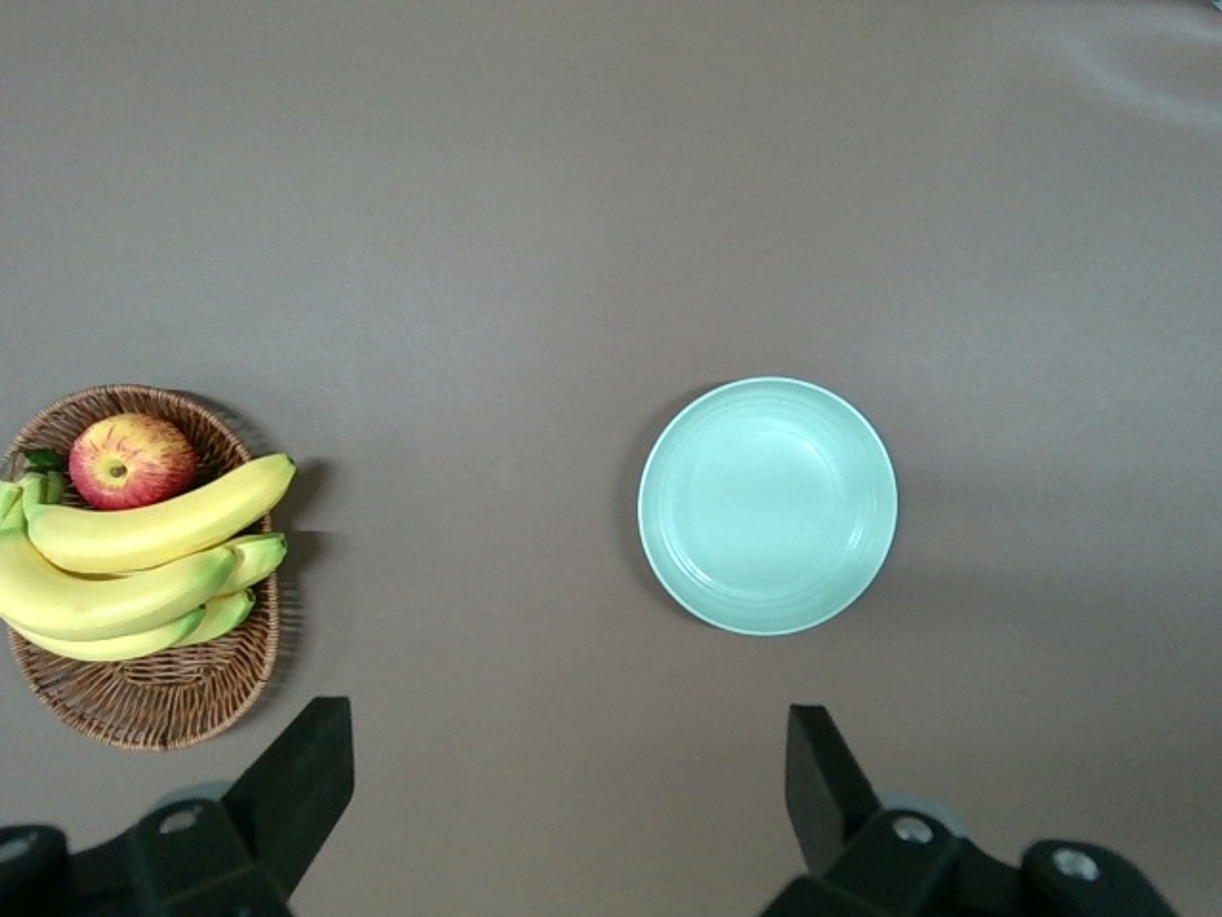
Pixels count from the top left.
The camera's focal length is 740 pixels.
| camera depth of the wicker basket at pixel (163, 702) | 0.583 meters |
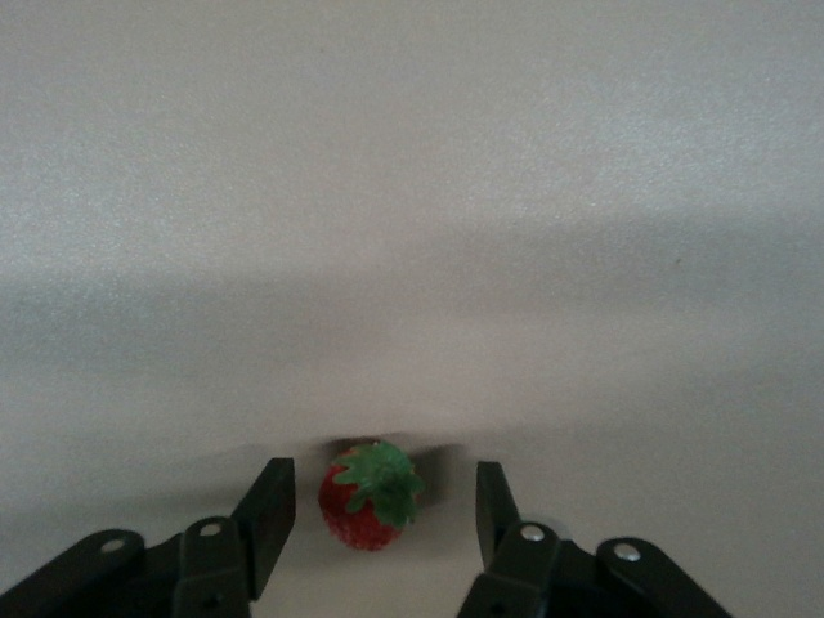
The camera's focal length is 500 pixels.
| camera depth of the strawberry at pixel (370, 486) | 0.153 meters |
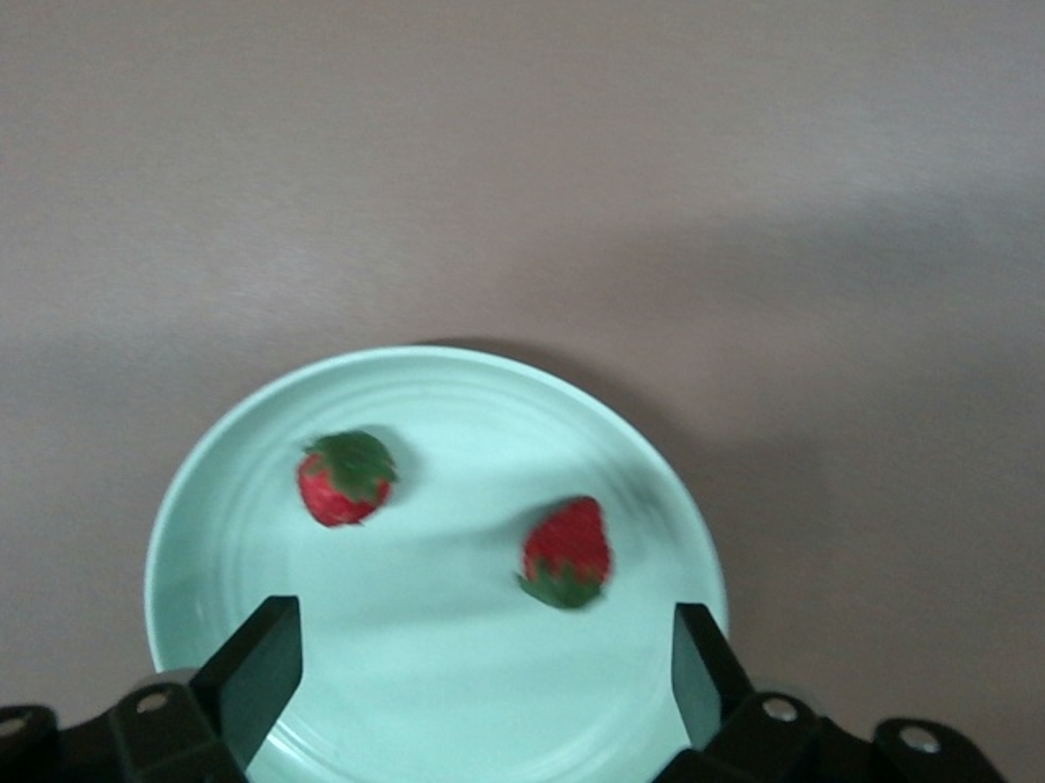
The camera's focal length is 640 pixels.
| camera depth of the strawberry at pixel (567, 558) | 0.203 meters |
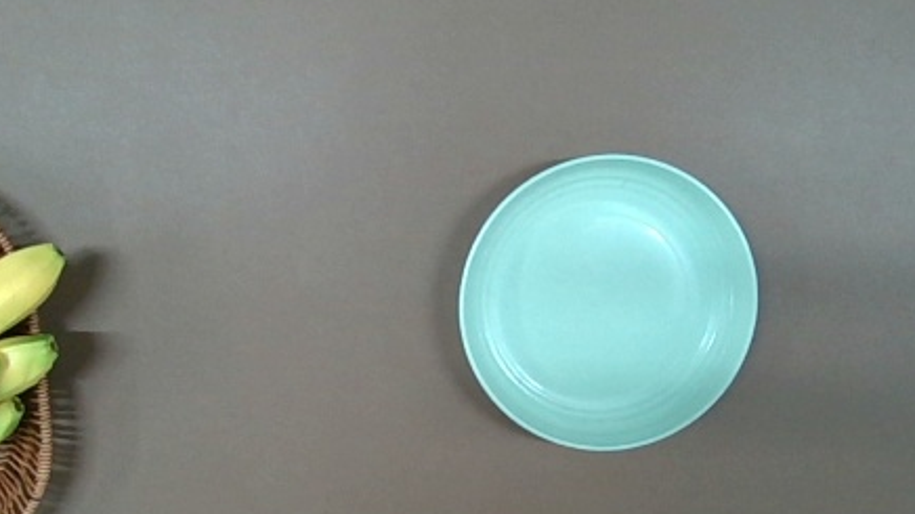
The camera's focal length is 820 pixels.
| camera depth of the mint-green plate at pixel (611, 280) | 0.559 meters |
